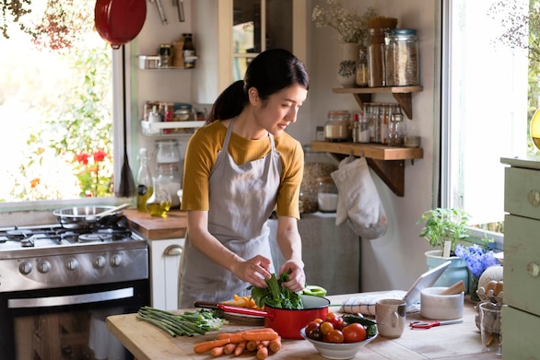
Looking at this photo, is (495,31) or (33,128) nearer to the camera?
(495,31)

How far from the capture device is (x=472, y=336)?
261cm

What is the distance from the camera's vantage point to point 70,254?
13.0ft

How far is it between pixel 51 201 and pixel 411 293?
2.51 meters

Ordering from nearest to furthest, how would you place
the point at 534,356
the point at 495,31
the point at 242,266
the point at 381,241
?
1. the point at 534,356
2. the point at 242,266
3. the point at 495,31
4. the point at 381,241

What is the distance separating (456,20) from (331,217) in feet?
3.98

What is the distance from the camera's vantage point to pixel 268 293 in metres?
2.66

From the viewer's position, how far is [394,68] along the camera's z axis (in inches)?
147

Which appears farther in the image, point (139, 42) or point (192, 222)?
point (139, 42)

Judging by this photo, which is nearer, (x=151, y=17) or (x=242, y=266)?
(x=242, y=266)

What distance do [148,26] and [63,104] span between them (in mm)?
661

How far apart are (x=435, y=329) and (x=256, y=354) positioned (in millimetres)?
642

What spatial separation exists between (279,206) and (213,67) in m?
1.48

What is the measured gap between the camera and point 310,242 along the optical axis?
425 cm

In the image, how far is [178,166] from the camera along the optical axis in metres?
4.85

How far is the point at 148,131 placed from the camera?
4641mm

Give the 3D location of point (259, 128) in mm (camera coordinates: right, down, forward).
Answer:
(-39, -188, 3031)

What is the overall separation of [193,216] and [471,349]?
1054mm

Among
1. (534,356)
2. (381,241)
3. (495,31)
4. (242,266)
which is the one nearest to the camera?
(534,356)

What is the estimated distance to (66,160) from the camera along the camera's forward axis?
15.6 ft

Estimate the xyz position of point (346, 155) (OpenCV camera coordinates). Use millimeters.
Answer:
(402, -130, 4350)

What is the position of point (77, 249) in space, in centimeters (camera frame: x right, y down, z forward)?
(-92, 33, 398)

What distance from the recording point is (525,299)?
2318 millimetres
